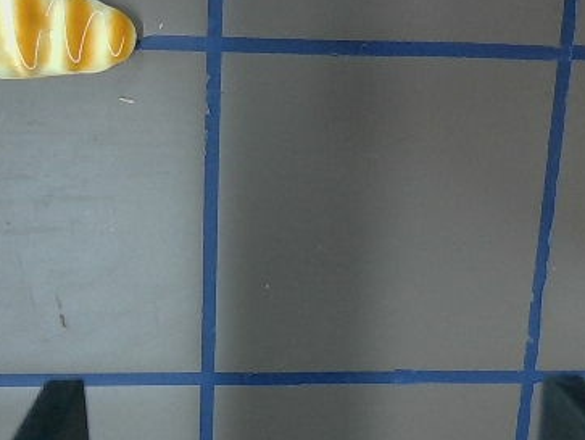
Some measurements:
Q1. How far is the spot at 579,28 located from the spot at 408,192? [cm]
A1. Around 16.2 cm

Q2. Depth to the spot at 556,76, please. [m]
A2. Around 0.531 m

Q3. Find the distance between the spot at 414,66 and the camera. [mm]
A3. Around 518 mm

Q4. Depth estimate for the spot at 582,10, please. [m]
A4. Around 0.523 m

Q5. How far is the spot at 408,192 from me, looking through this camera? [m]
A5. Around 0.538 m

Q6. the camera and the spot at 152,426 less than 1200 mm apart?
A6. Yep

